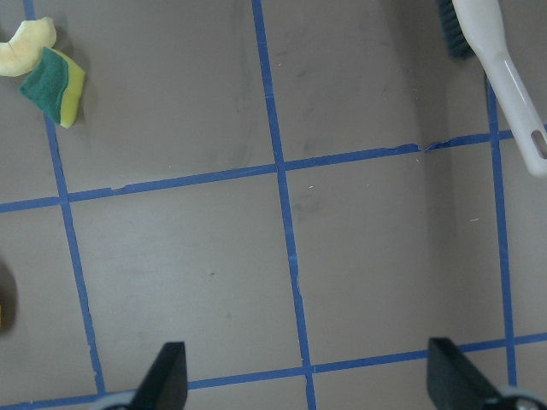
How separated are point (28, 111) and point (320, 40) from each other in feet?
1.08

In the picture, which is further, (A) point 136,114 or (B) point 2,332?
(B) point 2,332

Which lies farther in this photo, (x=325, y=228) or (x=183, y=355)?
(x=325, y=228)

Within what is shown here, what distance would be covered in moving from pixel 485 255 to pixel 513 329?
0.10 m

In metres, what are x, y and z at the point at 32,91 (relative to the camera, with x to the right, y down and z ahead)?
(-0.247, -0.111, 0.395)

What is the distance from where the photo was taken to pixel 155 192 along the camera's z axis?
17.41 inches

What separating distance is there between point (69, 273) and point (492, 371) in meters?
0.51

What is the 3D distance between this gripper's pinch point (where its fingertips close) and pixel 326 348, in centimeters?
32.6

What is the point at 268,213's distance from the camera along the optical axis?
0.45m

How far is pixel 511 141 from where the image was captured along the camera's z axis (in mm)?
434

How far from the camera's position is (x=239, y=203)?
1.454 ft

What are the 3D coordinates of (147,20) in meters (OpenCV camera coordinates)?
(-0.140, -0.195, 0.421)

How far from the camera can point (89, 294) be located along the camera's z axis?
1.497ft

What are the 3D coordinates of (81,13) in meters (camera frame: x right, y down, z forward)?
(-0.211, -0.203, 0.422)

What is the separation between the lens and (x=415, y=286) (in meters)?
0.45

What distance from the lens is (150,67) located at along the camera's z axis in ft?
1.40

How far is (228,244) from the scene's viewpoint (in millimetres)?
449

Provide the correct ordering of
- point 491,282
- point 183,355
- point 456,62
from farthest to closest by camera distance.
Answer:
point 491,282 > point 456,62 > point 183,355

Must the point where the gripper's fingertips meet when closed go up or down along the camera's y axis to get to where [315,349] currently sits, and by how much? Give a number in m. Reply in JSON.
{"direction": "down", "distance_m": 0.113}

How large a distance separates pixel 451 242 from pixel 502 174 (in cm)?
9.3

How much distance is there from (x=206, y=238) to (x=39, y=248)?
7.53 inches

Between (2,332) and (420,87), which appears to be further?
(2,332)

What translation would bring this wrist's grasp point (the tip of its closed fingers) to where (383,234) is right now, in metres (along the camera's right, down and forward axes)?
(0.108, -0.024, 0.287)

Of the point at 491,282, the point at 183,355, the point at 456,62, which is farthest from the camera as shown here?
the point at 491,282

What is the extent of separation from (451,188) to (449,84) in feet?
0.37

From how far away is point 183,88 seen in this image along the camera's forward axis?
429 mm

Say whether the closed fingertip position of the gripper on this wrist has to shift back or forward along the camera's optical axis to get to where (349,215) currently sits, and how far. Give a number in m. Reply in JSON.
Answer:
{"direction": "forward", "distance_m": 0.285}
